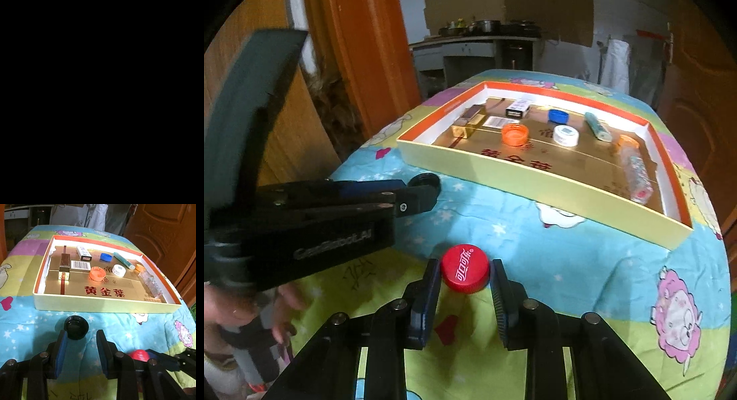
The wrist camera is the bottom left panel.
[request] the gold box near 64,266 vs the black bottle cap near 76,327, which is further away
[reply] The gold box.
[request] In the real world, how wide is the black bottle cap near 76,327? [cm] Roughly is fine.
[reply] 3 cm.
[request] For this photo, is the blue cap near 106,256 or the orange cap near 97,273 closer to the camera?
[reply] The orange cap.
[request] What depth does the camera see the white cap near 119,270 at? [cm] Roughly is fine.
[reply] 23 cm.
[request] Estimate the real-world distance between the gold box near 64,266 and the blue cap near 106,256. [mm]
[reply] 124 mm.
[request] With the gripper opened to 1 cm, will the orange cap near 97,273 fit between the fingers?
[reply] No.
